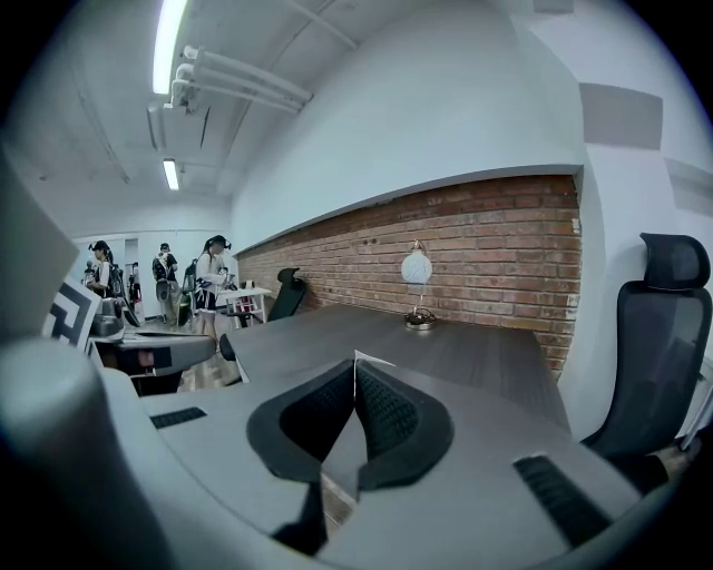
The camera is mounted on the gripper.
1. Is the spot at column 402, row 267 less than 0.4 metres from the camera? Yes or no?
No
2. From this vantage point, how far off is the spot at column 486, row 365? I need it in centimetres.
40.5
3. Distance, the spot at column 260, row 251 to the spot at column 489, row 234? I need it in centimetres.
293.0
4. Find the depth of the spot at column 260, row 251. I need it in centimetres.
253.9
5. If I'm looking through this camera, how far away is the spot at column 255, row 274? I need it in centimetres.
280.3
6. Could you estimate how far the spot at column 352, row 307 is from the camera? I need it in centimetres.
116.6
